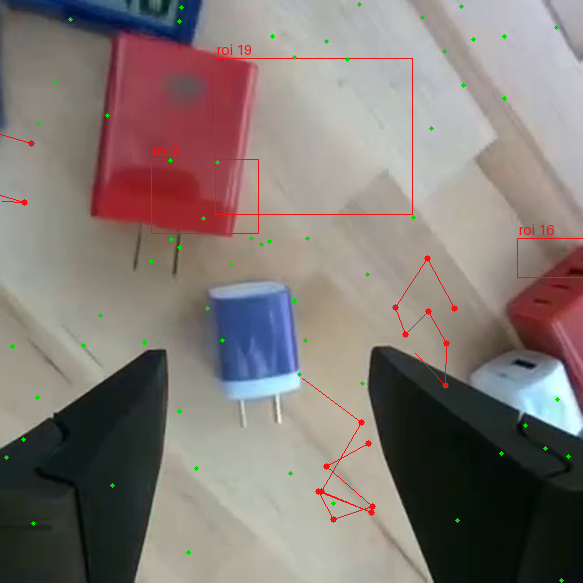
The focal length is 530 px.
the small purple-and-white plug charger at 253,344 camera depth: 173 millimeters
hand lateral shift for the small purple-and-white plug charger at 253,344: left: 3 millimeters
